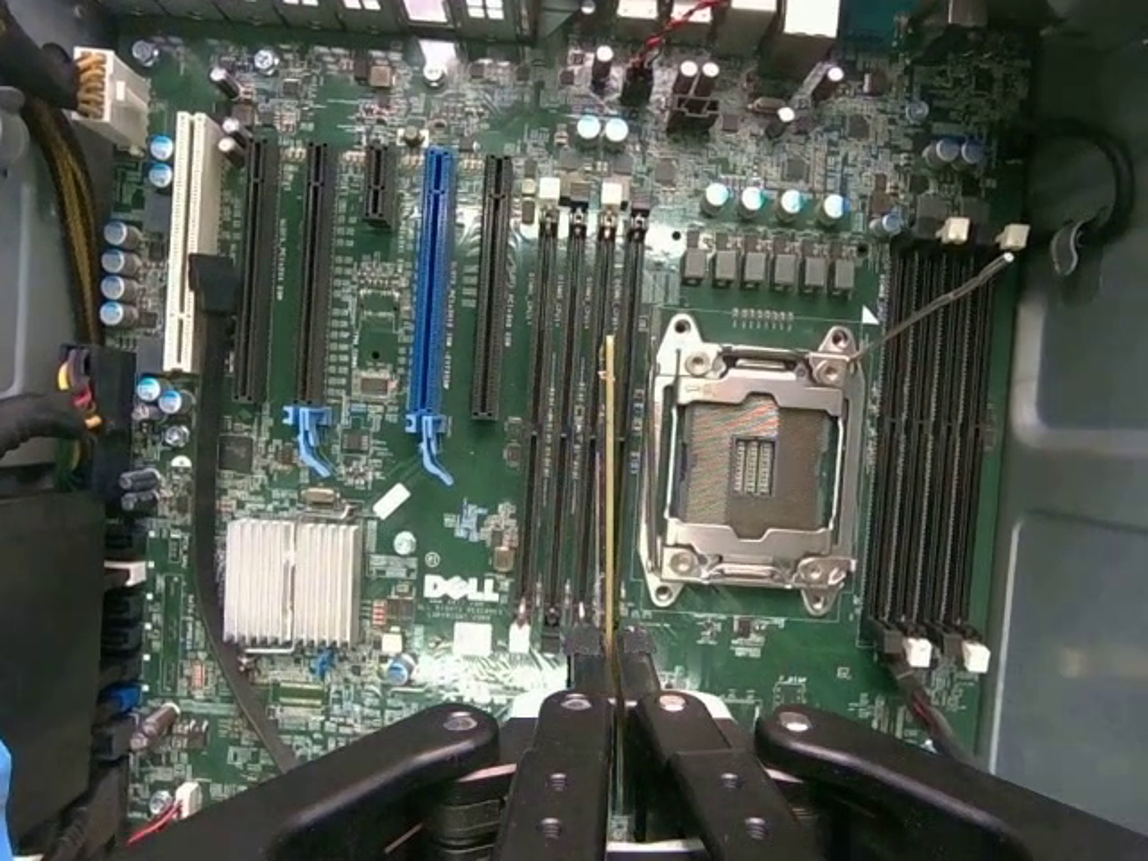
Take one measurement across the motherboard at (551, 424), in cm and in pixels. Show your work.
Actual size ≈ 29.9 cm
Opposite edges: (139, 419), (994, 430)
Apparent size = √((994 - 139)² + (430 - 419)²) = 855 px
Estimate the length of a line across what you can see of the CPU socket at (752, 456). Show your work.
Actual size ≈ 8.4 cm
Opposite edges: (744, 586), (760, 347)
Apparent size = √((760 - 744)² + (586 - 347)²) = 240 px
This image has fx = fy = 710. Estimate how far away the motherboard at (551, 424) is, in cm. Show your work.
Distance = focal length · actual size / apparent size = 710 · 29.9 / 855 = 24.8 cm
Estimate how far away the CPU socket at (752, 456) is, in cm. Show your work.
Distance = focal length · actual size / apparent size = 710 · 8.4 / 240 = 24.9 cm
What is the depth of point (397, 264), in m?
0.248
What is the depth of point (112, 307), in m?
0.238
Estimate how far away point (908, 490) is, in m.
0.247
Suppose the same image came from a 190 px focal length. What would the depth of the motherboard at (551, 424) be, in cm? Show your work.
Distance = focal length · actual size / apparent size = 190 · 29.9 / 855 = 6.6 cm
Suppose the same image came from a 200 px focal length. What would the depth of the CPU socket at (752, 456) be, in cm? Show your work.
Distance = focal length · actual size / apparent size = 200 · 8.4 / 240 = 7.0 cm
